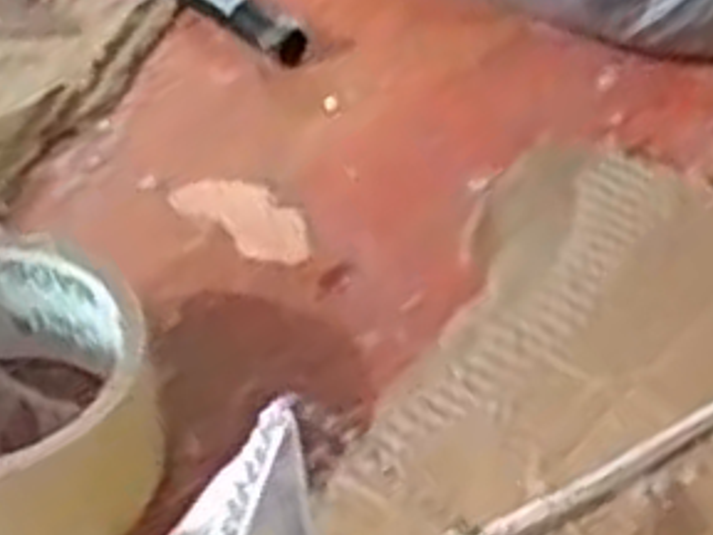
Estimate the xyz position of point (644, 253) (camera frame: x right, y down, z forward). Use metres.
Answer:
(0.085, -0.004, 0.477)

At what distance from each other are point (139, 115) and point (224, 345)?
0.115 metres

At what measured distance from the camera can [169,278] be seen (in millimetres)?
480

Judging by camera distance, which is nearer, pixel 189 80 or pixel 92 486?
pixel 92 486

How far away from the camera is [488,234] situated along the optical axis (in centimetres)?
48.9

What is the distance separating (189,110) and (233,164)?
32 mm

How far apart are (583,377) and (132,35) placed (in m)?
0.219

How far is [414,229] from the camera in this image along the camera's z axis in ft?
1.622

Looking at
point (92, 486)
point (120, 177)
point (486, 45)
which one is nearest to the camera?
point (92, 486)

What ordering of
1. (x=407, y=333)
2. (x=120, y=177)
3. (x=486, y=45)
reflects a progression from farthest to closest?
1. (x=486, y=45)
2. (x=120, y=177)
3. (x=407, y=333)

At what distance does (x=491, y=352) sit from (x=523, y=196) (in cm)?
6.8

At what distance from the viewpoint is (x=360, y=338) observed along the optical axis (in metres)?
0.459

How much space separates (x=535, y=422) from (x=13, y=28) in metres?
0.246

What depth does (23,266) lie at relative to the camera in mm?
439

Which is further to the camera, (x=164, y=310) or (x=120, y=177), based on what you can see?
(x=120, y=177)

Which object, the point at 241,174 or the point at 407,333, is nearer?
the point at 407,333

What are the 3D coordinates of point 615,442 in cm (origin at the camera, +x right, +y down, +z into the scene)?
(6.7, 4.5, 41.9)

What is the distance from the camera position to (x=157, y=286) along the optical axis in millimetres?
477

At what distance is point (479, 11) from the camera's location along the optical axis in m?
0.590

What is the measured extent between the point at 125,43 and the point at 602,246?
0.614 feet

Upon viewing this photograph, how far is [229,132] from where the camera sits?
533 millimetres

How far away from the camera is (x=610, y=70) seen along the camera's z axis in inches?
21.87

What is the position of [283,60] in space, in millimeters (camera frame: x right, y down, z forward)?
(-24, -70, 561)
